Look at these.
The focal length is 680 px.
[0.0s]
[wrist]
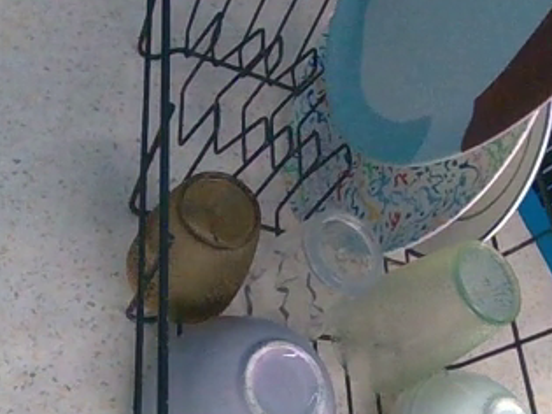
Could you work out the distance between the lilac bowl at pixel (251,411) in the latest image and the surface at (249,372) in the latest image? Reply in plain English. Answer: approx 20 mm
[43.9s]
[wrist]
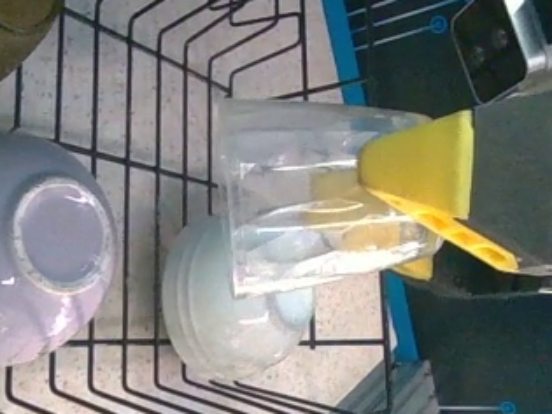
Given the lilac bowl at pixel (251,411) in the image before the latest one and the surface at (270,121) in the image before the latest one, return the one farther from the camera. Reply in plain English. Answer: The surface at (270,121) in the image before the latest one is the farther one.
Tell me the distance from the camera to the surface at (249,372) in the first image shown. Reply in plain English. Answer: About 350 mm.
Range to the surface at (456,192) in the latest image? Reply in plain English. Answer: Roughly 212 mm from the viewpoint.
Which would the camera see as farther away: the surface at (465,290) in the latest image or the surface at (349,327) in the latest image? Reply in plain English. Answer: I'd go with the surface at (349,327) in the latest image.
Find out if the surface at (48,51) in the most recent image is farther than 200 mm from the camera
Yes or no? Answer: Yes
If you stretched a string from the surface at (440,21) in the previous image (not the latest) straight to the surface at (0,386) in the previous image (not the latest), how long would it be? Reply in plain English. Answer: Around 310 mm, point to point.
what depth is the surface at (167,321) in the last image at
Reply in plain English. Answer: It's 423 mm away.
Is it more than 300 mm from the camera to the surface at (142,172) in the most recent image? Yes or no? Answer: Yes
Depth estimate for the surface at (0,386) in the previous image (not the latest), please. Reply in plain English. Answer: Roughly 370 mm.
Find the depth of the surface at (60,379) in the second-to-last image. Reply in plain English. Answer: About 389 mm.
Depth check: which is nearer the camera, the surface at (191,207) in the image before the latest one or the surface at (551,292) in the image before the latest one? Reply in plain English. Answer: Going with the surface at (191,207) in the image before the latest one.
